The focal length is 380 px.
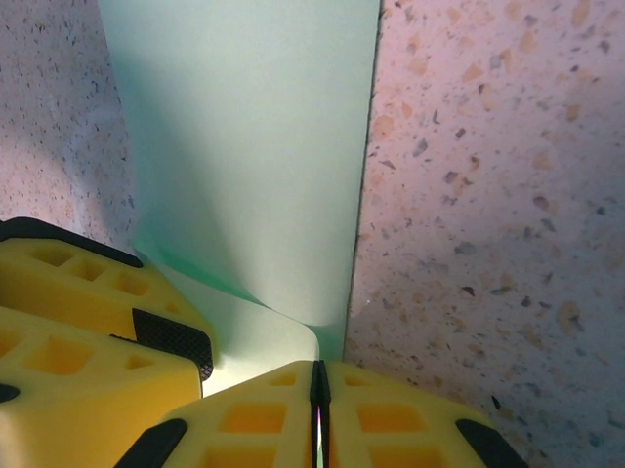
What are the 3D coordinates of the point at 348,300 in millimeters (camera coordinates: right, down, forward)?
(8, 15, 90)

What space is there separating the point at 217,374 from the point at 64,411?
6.1 centimetres

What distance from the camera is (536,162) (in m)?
0.061

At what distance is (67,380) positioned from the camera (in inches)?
2.82

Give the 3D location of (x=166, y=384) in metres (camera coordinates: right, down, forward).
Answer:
(-0.033, 0.033, 0.085)

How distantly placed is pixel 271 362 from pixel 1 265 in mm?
74

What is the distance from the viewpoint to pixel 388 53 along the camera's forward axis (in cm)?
7.3

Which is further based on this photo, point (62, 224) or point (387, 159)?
point (62, 224)

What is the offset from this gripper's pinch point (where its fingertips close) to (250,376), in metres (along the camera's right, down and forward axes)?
(-0.021, 0.008, 0.024)

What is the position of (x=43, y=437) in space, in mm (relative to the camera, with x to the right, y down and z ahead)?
(-47, 35, 66)

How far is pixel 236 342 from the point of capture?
117mm

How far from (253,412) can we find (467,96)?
69 millimetres

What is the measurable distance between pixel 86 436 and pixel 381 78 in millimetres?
89

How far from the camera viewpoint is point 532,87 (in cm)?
6.0

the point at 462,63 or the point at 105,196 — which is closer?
the point at 462,63

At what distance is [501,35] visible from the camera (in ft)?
0.199

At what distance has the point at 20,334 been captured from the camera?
7.7 cm

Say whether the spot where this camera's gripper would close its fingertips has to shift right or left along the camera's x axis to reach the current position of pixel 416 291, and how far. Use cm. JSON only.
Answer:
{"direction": "right", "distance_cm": 2.0}

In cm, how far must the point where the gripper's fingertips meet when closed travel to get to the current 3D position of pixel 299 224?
3.8

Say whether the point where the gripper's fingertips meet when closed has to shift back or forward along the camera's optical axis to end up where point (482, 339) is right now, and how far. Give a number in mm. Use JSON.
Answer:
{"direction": "back", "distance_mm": 20}

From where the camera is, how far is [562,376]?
0.065m

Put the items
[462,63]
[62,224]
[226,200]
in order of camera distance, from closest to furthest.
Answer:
[462,63], [226,200], [62,224]

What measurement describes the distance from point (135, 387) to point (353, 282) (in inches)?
2.03

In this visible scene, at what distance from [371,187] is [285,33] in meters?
0.041

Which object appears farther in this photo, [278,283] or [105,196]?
[105,196]

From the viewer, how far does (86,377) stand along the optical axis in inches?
2.90

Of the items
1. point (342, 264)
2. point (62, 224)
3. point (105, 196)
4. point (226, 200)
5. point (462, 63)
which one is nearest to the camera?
point (462, 63)
